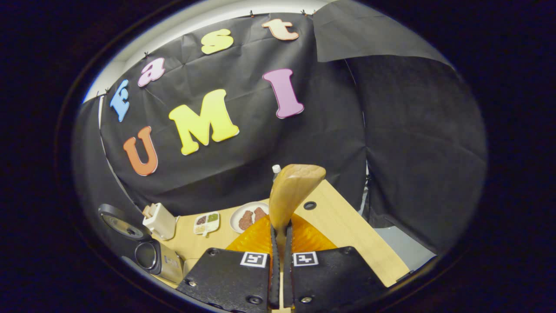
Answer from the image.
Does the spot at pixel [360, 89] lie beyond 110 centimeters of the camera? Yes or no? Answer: No
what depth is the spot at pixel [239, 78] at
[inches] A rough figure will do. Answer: 24 inches, roughly.
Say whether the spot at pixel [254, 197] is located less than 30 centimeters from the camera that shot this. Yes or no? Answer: No
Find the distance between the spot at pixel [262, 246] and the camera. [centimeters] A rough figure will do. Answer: Approximately 8 centimeters.
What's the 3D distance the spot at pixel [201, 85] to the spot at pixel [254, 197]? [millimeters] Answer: Approximately 808 millimeters.
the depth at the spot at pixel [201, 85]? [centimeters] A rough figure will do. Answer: Depth: 58 centimeters.
